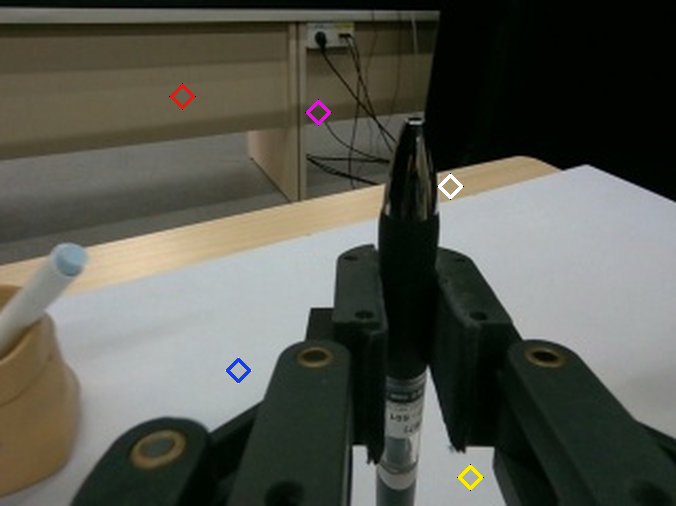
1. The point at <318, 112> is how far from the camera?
66 inches
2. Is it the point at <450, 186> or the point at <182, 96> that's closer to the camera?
the point at <450, 186>
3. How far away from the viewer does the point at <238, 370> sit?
11 inches
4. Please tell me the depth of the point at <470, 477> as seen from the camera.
9 inches
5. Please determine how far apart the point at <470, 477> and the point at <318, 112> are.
63 inches
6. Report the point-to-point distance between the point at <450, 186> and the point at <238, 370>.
15 inches
